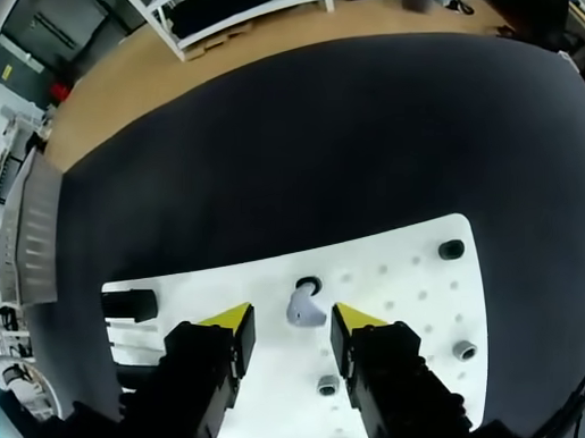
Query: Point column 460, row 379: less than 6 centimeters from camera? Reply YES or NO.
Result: NO
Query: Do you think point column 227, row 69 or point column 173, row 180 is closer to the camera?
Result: Point column 173, row 180 is the nearer one.
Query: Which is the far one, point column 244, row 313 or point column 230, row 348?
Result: I'd go with point column 244, row 313.
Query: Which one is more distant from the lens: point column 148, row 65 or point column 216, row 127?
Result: Point column 148, row 65 is deeper.
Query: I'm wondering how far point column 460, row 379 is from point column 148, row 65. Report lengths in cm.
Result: It comes to 253.1 centimeters.
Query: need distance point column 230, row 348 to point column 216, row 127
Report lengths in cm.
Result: About 16.7 centimeters apart.
